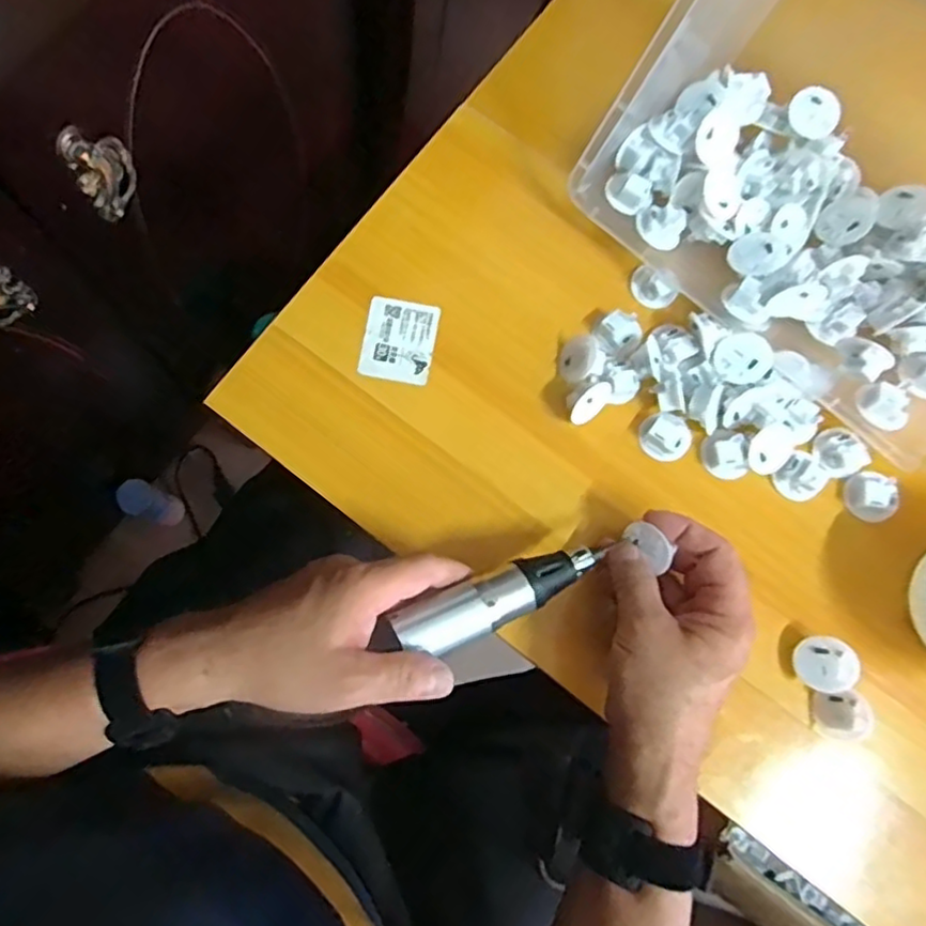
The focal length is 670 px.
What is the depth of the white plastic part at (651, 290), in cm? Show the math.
Opposite edges: (629, 287), (678, 287)
True size ≈ 3.5 cm
Apparent size = 678 − 629 = 49 px
Distance = focal length × true size ÷ apparent size = 670 × 3.5 ÷ 49 = 47.9 cm
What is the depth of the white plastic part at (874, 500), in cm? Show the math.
Opposite edges: (841, 496), (900, 496)
True size ≈ 3.9 cm
Apparent size = 900 − 841 = 59 px
Distance = focal length × true size ÷ apparent size = 670 × 3.9 ÷ 59 = 44.3 cm
